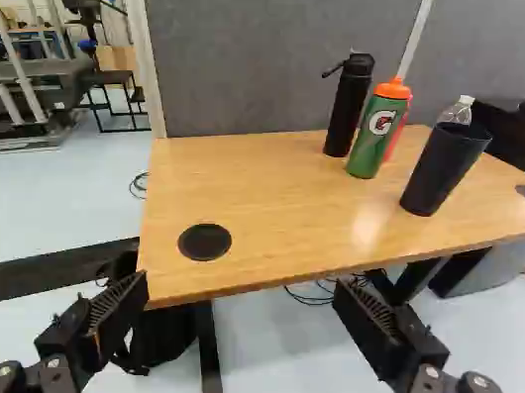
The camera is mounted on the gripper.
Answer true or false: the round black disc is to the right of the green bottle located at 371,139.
false

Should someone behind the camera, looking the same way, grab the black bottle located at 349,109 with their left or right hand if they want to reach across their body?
left

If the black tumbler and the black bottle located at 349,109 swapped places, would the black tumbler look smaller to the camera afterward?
yes

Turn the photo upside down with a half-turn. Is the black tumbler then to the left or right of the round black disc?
left

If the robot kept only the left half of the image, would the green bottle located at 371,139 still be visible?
no

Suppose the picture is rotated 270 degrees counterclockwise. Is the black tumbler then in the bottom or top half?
bottom

